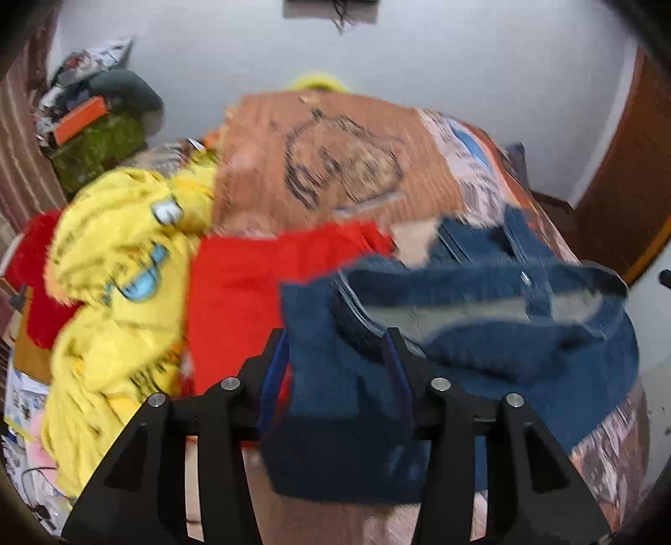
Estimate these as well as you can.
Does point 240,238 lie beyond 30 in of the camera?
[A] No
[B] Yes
A
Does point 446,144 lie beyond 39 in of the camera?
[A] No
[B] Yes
A
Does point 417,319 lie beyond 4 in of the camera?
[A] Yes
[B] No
A
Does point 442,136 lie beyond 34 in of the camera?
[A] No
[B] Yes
A
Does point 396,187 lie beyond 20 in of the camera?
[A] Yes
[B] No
B
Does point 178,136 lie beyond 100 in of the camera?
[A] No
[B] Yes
A
